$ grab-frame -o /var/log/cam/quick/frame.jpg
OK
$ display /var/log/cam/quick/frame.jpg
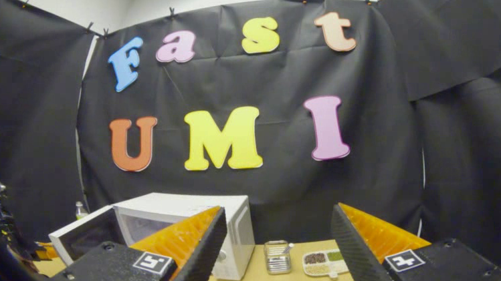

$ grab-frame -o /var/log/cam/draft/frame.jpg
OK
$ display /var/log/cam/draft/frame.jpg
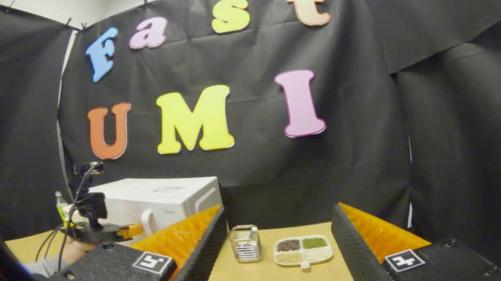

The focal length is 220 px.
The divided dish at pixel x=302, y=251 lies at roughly 21.1 in from the camera.
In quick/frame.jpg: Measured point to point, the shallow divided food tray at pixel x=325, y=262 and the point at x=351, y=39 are 43.2 in apart.
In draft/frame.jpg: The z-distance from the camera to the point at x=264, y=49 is 33.8 in.
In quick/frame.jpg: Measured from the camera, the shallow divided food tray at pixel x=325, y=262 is 22.0 in away.
